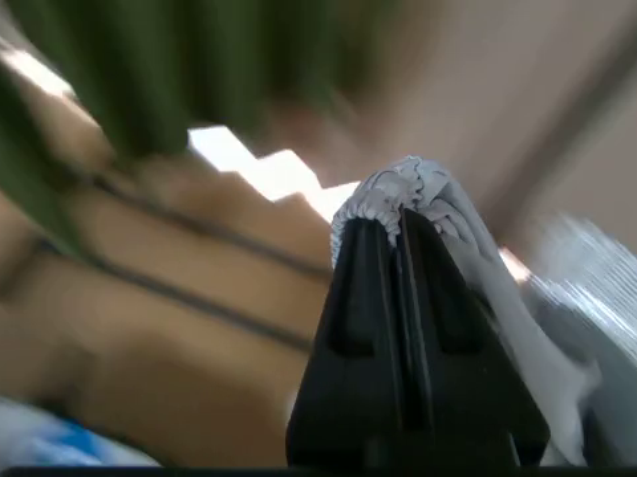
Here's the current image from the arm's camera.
1. is the point at (x=604, y=178) nearer to camera compared to the point at (x=518, y=51)
A. No
B. Yes
A
2. Compare the depth of the point at (x=601, y=33) and the point at (x=380, y=146); which is closer to the camera?
A. the point at (x=380, y=146)
B. the point at (x=601, y=33)
B
3. Can you tell me which is farther away, the point at (x=118, y=423) or the point at (x=556, y=53)?
A. the point at (x=118, y=423)
B. the point at (x=556, y=53)
A
4. The point at (x=510, y=151) — depth?
A. 46 cm
B. 68 cm
B
5. Now find how far the point at (x=380, y=146) is from the point at (x=518, y=51).
A. 29 cm
B. 16 cm
A
6. Let me check the distance from the point at (x=510, y=151) to the point at (x=604, y=178).
A. 31 cm
B. 16 cm
C. 9 cm
D. 5 cm
B
